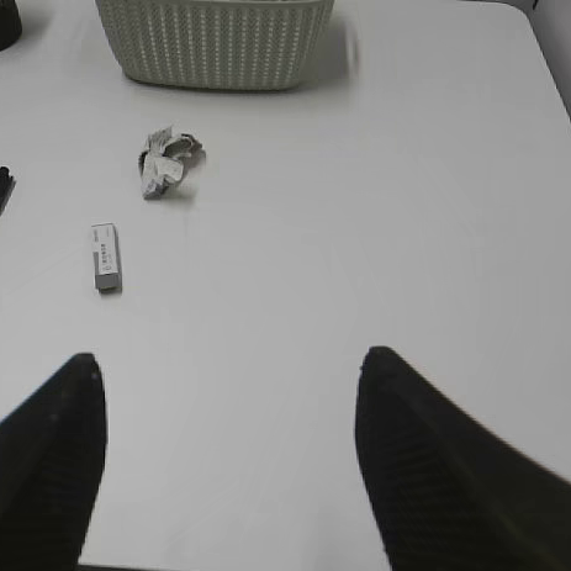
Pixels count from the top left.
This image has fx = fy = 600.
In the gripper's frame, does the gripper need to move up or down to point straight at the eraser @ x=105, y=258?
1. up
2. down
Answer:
2
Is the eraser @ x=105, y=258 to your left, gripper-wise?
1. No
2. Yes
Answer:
2
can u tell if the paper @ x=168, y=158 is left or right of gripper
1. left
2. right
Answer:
1
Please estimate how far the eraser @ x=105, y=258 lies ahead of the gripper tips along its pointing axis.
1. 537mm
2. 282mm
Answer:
2
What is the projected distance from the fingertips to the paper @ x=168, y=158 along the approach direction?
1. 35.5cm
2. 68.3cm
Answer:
1
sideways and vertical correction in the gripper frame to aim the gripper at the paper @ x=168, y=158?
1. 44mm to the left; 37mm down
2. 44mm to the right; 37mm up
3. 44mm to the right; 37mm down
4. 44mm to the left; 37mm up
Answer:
1
